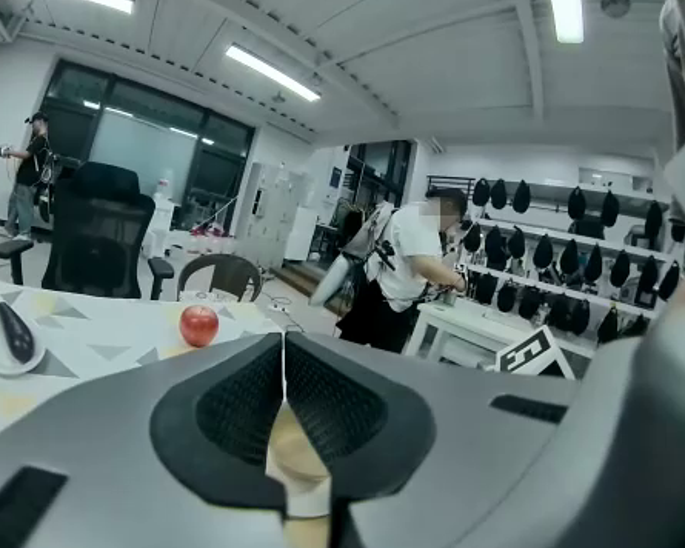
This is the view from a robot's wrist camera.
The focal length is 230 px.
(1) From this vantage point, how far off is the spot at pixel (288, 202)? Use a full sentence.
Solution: The camera's distance to the spot at pixel (288, 202) comes out to 3.83 metres.
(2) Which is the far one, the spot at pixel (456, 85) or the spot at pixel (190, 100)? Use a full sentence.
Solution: Of the two, the spot at pixel (456, 85) and the spot at pixel (190, 100), the farther is the spot at pixel (190, 100).
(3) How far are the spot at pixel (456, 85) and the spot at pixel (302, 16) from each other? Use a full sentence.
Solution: The estimated distance from the spot at pixel (302, 16) to the spot at pixel (456, 85) is 1.83 metres.
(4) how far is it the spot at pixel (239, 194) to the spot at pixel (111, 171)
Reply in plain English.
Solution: Straight-line distance, the spot at pixel (239, 194) to the spot at pixel (111, 171): 3.24 metres.
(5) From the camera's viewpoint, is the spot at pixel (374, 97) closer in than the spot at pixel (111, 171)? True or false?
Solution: False.
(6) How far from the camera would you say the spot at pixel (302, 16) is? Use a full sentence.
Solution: The spot at pixel (302, 16) appears at a camera distance of 1.28 metres.
